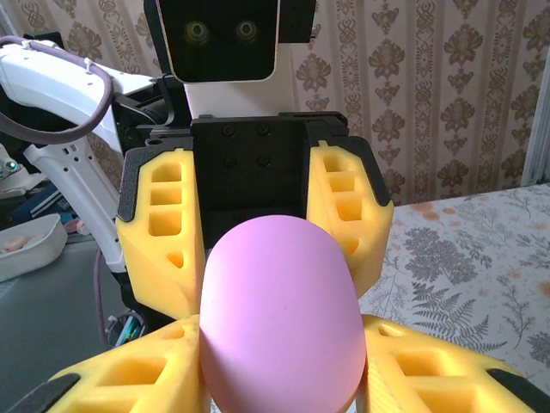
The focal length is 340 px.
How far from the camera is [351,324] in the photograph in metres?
0.081

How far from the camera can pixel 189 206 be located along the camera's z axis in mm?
115

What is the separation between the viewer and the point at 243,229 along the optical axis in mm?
97

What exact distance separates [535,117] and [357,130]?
0.367 m

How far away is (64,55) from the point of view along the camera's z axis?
32.8 centimetres

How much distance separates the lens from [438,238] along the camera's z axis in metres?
0.614

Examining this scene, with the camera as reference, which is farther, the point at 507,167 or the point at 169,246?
the point at 507,167

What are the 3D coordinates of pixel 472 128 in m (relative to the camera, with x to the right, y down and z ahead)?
(0.416, -0.166, 0.710)

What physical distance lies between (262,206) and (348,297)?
3.67 inches

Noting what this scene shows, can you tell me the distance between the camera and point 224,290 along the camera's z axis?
0.279 feet

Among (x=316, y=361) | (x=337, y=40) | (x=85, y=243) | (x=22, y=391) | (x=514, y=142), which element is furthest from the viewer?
(x=85, y=243)

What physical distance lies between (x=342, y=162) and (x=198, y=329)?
0.283 feet

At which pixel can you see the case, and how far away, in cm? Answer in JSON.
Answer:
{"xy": [279, 318], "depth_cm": 8.0}

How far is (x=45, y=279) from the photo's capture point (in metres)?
0.742

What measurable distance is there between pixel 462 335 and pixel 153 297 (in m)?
0.465

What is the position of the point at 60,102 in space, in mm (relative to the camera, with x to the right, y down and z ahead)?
(-206, -98, 315)

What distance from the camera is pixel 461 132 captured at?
2.351 feet

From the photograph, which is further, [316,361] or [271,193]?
[271,193]
